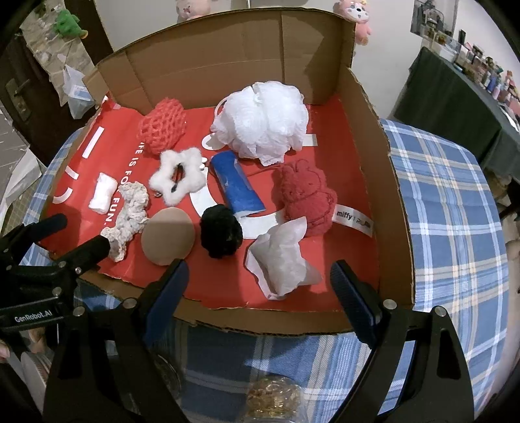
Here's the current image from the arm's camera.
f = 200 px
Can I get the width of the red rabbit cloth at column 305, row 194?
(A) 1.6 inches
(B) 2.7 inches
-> A
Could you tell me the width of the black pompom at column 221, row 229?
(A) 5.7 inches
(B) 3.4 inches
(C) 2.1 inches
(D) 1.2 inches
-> D
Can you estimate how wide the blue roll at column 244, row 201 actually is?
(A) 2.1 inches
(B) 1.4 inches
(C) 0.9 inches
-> C
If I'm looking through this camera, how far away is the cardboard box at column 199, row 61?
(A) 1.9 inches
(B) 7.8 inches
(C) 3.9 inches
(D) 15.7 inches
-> B
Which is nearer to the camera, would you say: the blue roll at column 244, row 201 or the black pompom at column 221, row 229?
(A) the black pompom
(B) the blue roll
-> A
